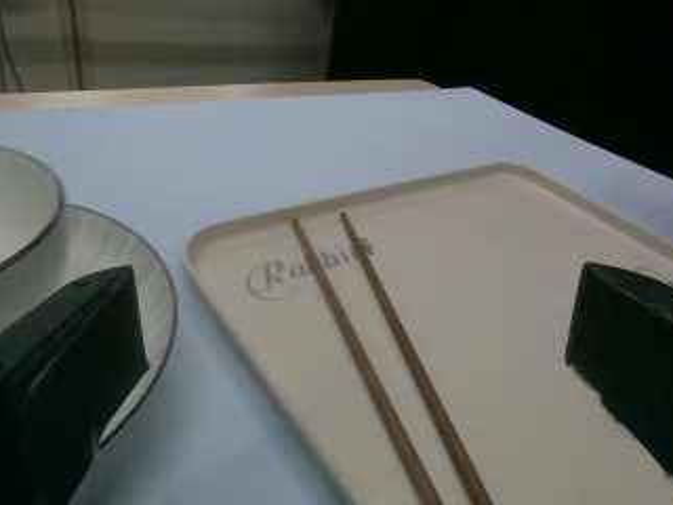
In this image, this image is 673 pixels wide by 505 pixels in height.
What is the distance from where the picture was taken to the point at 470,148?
0.523 m

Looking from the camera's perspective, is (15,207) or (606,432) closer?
(15,207)

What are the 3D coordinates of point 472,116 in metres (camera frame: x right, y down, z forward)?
(0.180, -0.181, 0.621)

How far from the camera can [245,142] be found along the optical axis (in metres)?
0.417

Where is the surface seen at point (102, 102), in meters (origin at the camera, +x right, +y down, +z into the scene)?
(-0.259, -0.166, 0.488)

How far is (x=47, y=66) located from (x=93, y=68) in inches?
5.22

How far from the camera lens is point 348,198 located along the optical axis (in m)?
0.351

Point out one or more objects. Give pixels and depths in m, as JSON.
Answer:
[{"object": "chopsticks", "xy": [360, 348], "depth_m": 0.238}]

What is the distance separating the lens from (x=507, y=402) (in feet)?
0.770

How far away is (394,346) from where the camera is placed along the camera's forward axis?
248 mm

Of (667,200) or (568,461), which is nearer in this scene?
(568,461)

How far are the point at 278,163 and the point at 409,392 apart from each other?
0.793 feet

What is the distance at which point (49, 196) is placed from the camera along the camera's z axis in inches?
6.98

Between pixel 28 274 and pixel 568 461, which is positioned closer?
pixel 28 274

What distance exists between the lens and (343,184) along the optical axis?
1.278 feet

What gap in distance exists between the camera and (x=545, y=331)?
28.7 centimetres

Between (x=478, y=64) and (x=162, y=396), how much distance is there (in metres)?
1.235

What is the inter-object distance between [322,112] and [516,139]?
24.5 cm
